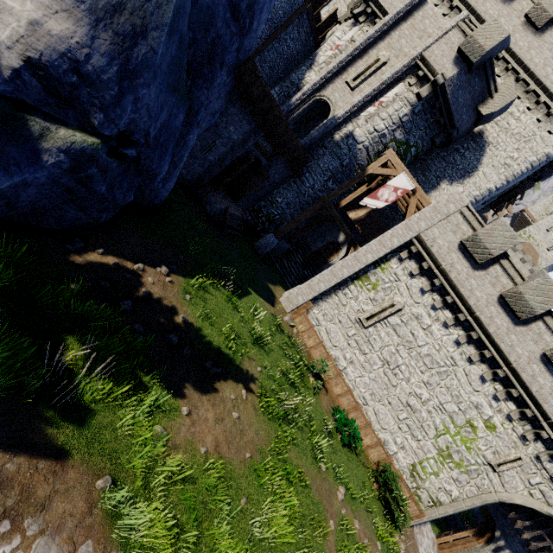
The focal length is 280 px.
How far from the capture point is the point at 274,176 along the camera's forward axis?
17875 mm

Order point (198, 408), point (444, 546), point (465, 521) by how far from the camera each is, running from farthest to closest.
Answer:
1. point (465, 521)
2. point (444, 546)
3. point (198, 408)

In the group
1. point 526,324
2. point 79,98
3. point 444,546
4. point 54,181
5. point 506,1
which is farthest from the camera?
point 506,1

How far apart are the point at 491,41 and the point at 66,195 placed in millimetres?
20578

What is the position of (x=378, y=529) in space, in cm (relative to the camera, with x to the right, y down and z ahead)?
(420, 1045, 1143)

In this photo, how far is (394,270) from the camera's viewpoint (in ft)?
48.9

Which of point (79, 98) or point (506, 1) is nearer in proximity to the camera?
point (79, 98)

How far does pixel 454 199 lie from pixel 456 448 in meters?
12.4

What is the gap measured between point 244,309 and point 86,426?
7606 millimetres

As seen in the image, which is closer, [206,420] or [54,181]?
[54,181]

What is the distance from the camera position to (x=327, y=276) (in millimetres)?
15609

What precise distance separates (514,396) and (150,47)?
1847 cm

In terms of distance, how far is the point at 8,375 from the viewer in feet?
13.6

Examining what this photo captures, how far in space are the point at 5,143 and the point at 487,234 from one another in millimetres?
16493

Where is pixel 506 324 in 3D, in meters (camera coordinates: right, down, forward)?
(10.68, 2.22, 12.83)

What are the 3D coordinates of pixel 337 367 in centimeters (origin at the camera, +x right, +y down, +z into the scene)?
(350, 524, 1588)

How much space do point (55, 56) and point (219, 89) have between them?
5715 mm

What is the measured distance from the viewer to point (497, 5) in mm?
18188

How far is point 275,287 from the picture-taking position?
56.2 ft

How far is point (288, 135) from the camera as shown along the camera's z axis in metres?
14.8

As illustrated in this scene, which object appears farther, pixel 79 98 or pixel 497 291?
pixel 497 291

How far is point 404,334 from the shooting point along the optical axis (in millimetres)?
14719

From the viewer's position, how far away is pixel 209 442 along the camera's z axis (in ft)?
22.5
